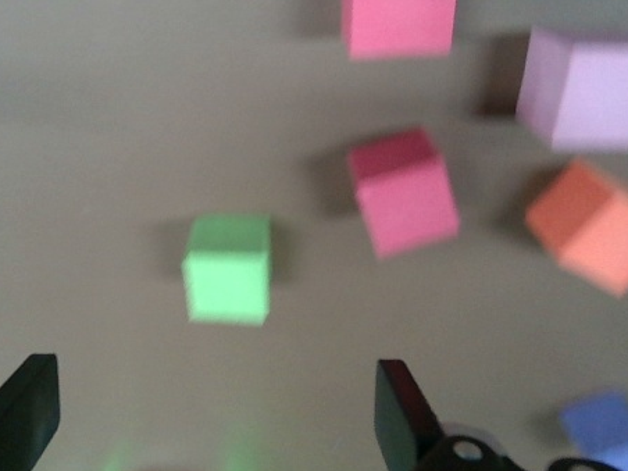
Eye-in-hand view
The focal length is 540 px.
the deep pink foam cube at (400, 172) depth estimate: 14 inches.
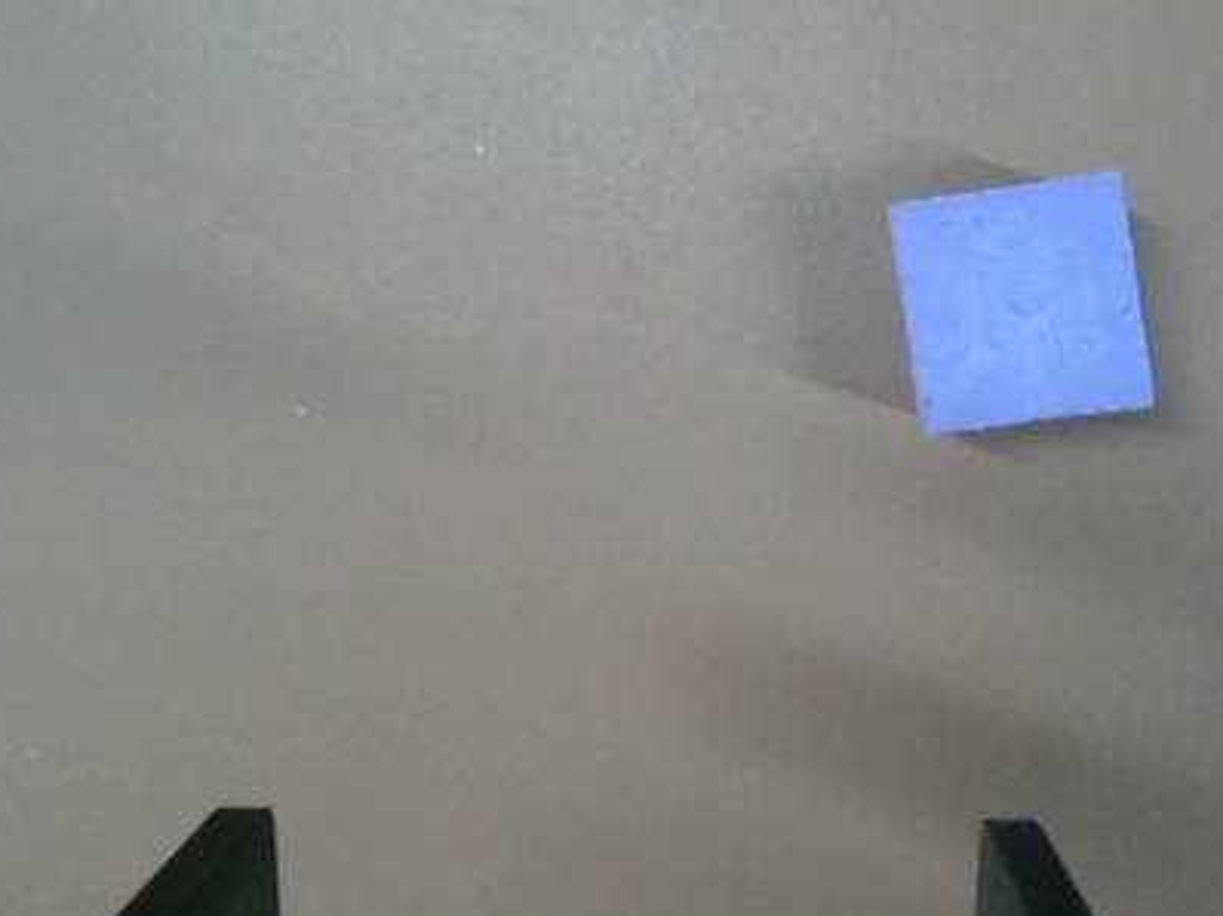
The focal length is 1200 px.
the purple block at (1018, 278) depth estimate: 12 inches.
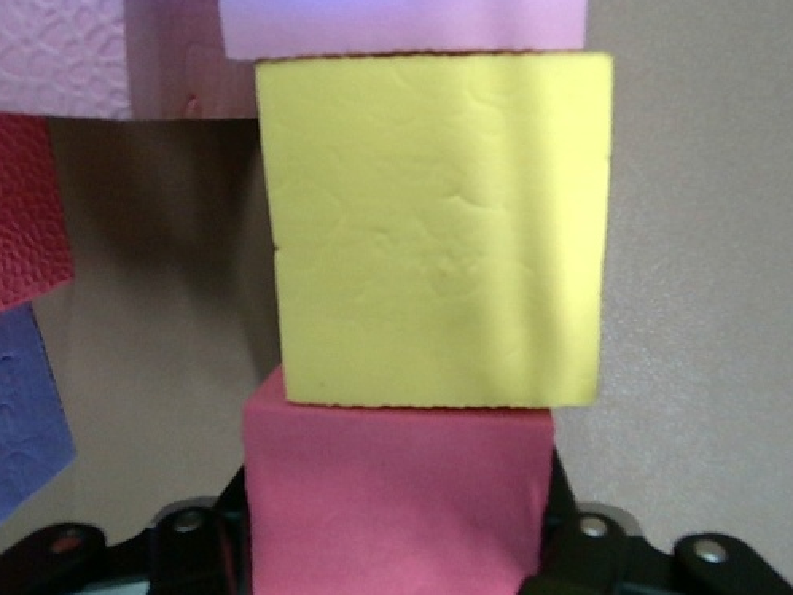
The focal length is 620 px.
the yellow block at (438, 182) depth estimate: 4 inches.
